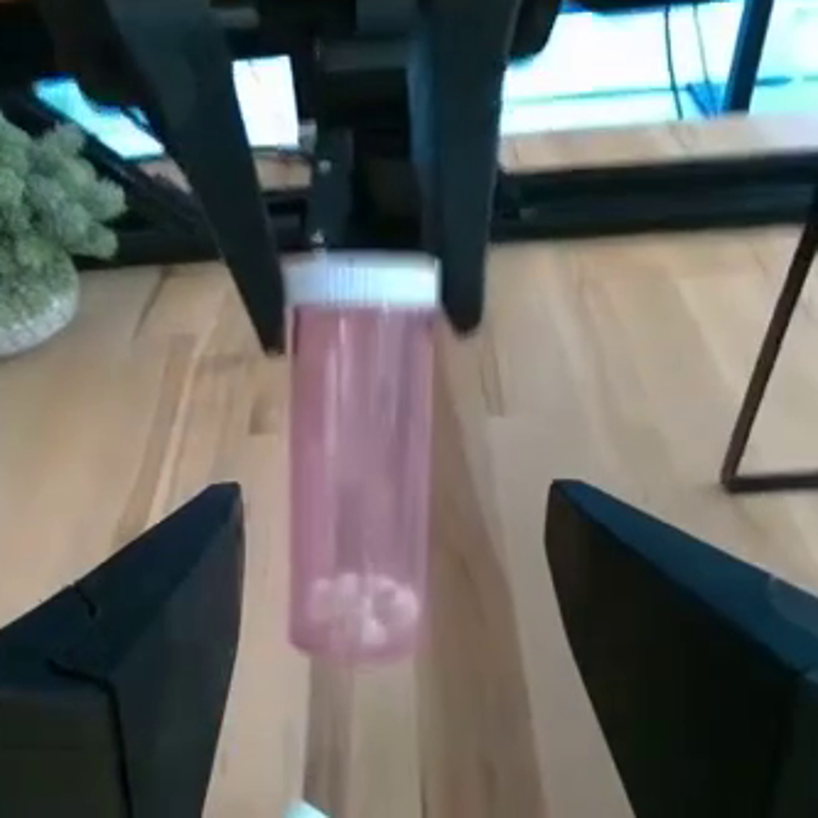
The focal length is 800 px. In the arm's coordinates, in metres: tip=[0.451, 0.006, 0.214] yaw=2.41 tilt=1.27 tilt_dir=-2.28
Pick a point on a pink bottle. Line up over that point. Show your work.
Pink bottle: pixel (362, 487)
Spot straight below the gripper: (413, 627)
Error right in the image ≈ -0.007 m
Error up in the image ≈ 0.017 m
Image right, in the arm's axes = (cos(yaw), sin(yaw)) = (cos(2.41), sin(2.41)) = (-0.744, 0.668)
Image up, in the arm's axes = (-sin(yaw), cos(yaw)) = (-0.668, -0.744)
Move = error right × image right + error up × image up = -0.007 × (-0.744, 0.668) + 0.017 × (-0.668, -0.744) = (-0.006, -0.017) m
Target = tip + move = (0.451, 0.006) + (-0.006, -0.017) = (0.445, -0.011) m
Distance to move = √((-0.006)² + (-0.017)²) = 0.018 m
Lined up before the move (within 0.02 m)? 0.018 < 0.02, so yes
